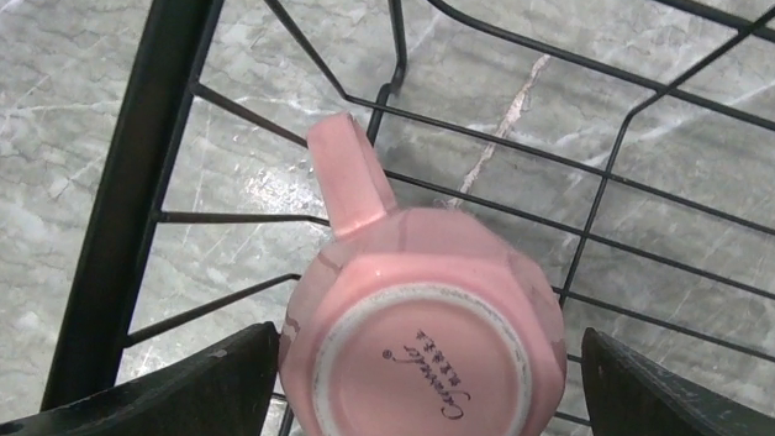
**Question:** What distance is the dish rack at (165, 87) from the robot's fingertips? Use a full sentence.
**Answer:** Distance from the claw tips to the dish rack at (165, 87) is estimated at 8.7cm.

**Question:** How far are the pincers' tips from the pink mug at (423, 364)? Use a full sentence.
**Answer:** Right now, the pink mug at (423, 364) is 3.1cm from the gripper tips.

